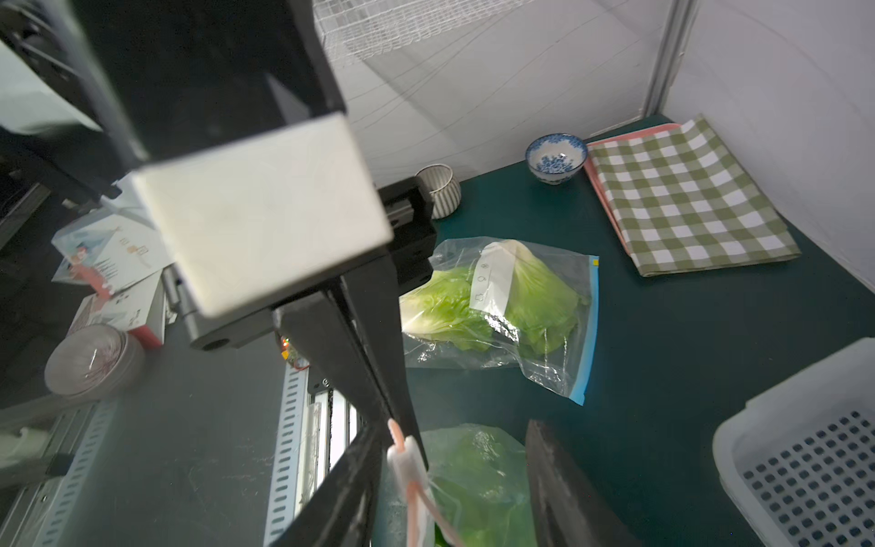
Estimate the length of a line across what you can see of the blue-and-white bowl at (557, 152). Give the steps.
Real span ≈ 12.0 cm
Edge pixels: (530, 170), (584, 143)
Span in the image = √((584 - 530)² + (170 - 143)²) = 60 px
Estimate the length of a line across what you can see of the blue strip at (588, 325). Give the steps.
Real span ≈ 21.8 cm
Edge pixels: (577, 403), (598, 266)
Span in the image = √((598 - 577)² + (403 - 266)²) = 139 px
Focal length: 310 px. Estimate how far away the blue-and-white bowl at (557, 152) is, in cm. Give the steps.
Distance from the camera = focal length × real span / span in the image = 310 × 12.0 / 60 = 62.0 cm
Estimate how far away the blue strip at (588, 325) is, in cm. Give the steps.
Distance from the camera = focal length × real span / span in the image = 310 × 21.8 / 139 = 48.6 cm
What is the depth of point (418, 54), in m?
0.55
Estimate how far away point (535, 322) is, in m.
0.41
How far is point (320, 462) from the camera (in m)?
0.44
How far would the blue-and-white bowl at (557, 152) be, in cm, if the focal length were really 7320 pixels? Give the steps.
Distance from the camera = focal length × real span / span in the image = 7320 × 12.0 / 60 = 1464.0 cm
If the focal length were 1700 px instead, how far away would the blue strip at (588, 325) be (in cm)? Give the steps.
Distance from the camera = focal length × real span / span in the image = 1700 × 21.8 / 139 = 266.6 cm
